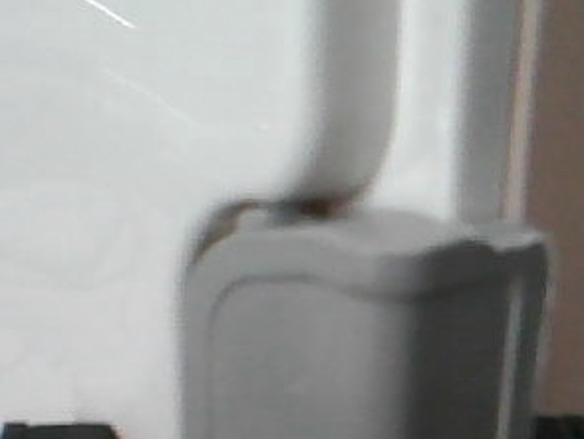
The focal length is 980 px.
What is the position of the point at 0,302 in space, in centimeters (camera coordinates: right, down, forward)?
(-3.7, 1.1, 12.7)

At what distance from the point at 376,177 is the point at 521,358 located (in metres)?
0.020

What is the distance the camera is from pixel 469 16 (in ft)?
0.266

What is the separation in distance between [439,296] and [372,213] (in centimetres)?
1.4

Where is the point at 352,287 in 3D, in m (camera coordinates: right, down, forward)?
(0.005, 0.005, 0.075)

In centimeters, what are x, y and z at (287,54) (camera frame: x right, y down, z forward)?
(0.0, -1.4, 8.2)

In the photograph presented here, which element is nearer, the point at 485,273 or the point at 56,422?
the point at 485,273

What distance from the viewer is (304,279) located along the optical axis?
0.259 feet

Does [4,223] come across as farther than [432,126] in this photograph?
Yes

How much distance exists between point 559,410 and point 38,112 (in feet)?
0.226

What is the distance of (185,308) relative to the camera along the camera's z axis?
0.092 metres

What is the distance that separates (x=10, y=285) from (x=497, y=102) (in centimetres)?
6.9

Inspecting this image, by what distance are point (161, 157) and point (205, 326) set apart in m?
0.018

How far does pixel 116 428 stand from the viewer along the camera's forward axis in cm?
11.0

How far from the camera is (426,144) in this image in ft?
0.277

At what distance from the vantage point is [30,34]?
0.105 m

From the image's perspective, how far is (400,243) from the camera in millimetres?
75

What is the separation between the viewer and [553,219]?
0.317ft

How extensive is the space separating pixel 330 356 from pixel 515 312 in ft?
0.051

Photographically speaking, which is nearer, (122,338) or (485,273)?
(485,273)

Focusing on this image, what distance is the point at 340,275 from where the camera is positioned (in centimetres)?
7.5
